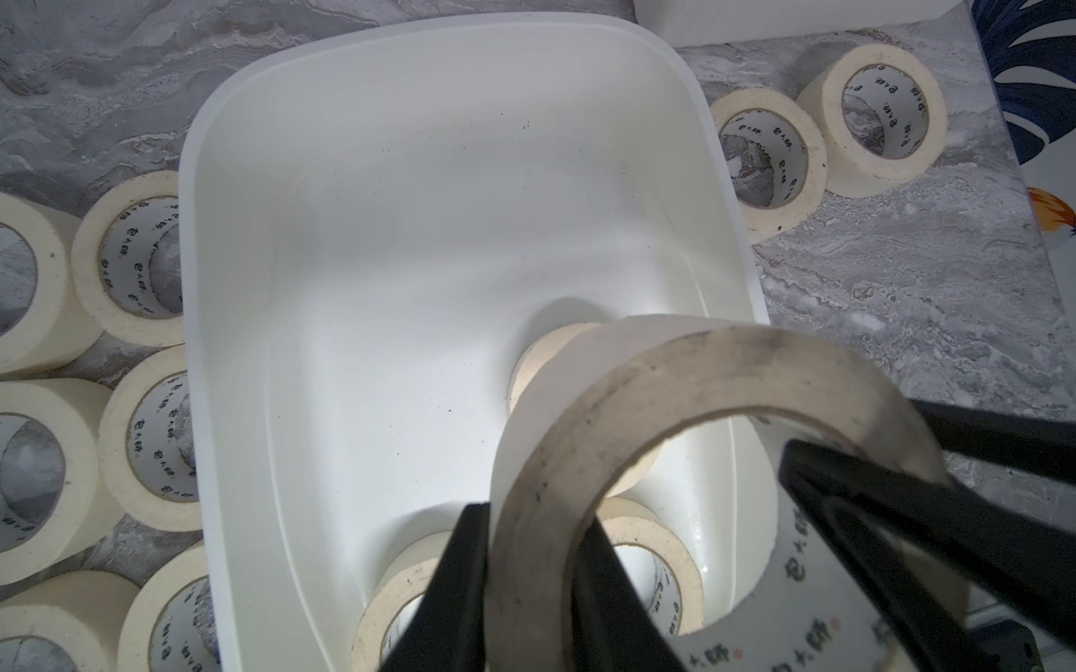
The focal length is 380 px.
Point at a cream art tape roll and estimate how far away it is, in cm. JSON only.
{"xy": [125, 253], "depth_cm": 26.8}
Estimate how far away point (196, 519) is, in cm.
24.3
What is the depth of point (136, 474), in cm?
24.4
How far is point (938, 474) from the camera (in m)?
0.072
